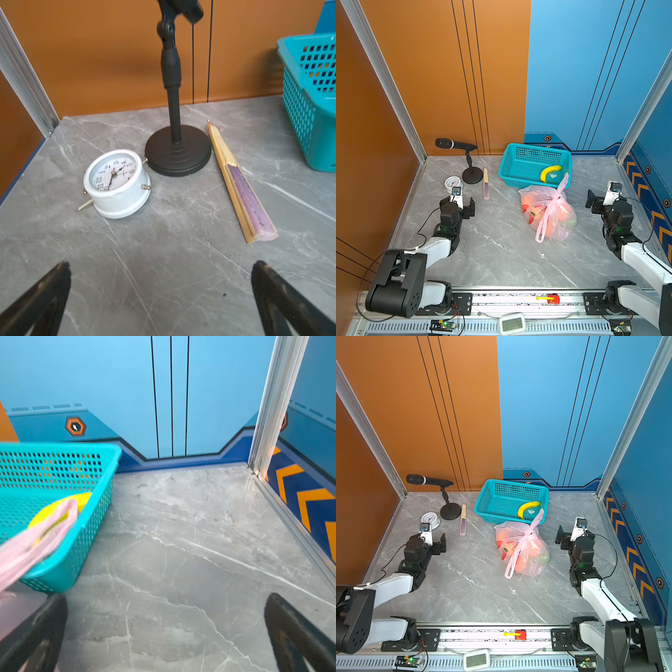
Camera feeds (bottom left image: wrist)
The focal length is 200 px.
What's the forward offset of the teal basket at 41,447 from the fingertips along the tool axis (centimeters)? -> 33.5 cm
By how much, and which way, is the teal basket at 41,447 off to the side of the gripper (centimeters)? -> 24.4 cm to the left
